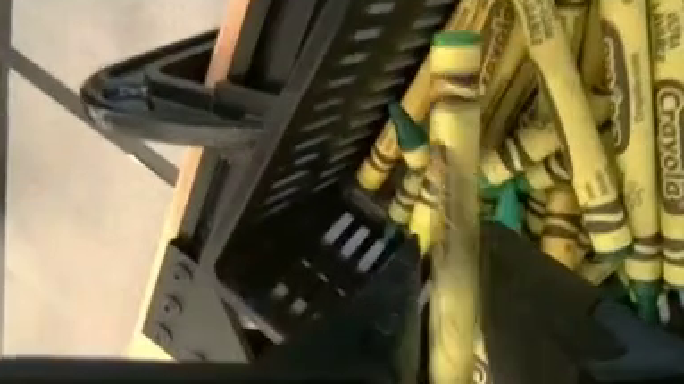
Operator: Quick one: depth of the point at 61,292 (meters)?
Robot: 2.021 m.
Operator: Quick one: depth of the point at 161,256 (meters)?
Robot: 0.239 m.
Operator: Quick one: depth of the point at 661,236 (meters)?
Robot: 0.115 m.
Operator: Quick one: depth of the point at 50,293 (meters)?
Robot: 2.062 m.
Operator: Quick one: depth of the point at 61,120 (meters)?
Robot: 1.606 m.
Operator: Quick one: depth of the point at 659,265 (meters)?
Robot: 0.117 m.
